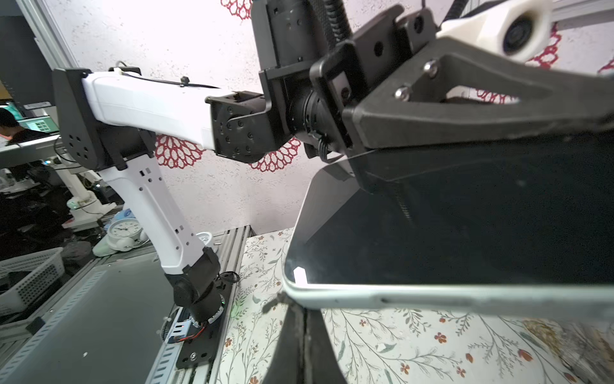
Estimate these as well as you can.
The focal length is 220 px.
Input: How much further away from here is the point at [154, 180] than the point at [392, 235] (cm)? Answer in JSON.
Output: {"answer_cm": 25.8}
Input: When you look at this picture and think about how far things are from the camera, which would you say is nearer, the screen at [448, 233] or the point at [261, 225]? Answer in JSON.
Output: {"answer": "screen at [448, 233]"}
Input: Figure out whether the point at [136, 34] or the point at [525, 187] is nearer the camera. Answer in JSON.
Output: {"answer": "point at [525, 187]"}
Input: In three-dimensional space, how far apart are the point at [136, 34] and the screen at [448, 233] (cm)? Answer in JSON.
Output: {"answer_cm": 75.6}
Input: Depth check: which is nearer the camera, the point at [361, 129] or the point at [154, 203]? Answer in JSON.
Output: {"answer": "point at [361, 129]"}
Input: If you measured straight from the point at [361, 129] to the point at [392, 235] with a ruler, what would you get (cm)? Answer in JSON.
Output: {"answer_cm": 5.9}
